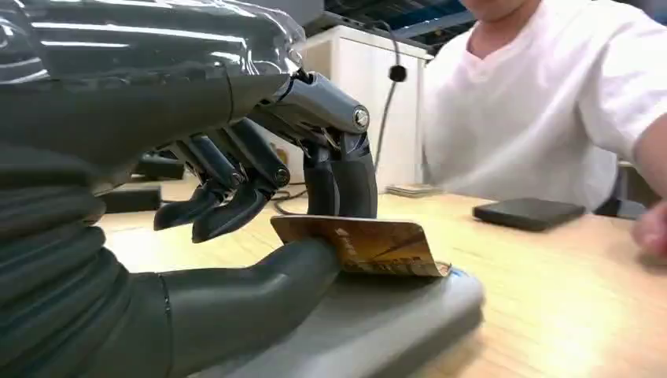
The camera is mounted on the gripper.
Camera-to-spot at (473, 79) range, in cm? The spot at (473, 79) appears at a camera distance of 54.7 cm.
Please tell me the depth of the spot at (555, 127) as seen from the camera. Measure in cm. Seen from the camera, the spot at (555, 127) lies at a depth of 48.4 cm.
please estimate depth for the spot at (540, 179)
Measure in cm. The range from the camera to the spot at (540, 179) is 51.4 cm.
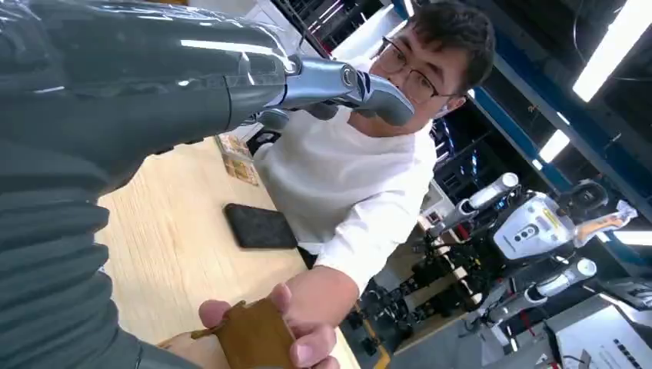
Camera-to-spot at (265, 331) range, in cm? The spot at (265, 331) appears at a camera distance of 23.3 cm.
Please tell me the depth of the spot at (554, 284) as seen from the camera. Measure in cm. Seen from the camera, the spot at (554, 284) lies at a depth of 170.9 cm.
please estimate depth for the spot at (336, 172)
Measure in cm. The range from the camera to the spot at (336, 172) is 65.3 cm.
